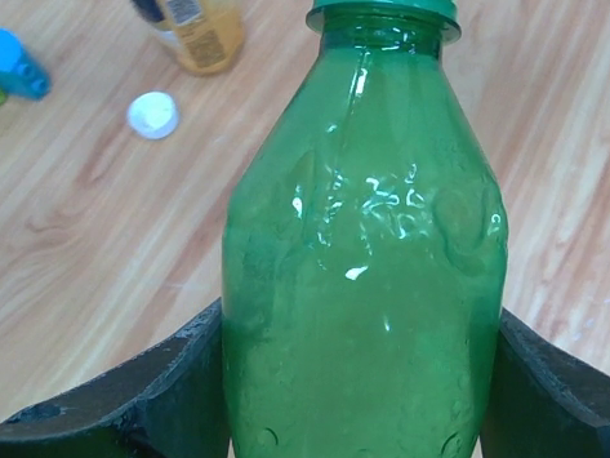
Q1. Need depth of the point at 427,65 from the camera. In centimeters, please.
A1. 10.9

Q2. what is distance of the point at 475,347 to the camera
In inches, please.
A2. 4.2

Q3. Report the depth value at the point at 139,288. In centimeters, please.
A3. 34.2

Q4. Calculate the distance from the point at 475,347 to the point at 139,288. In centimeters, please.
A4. 27.0

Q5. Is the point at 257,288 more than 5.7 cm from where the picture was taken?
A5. Yes.

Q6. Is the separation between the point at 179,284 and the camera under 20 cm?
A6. No.

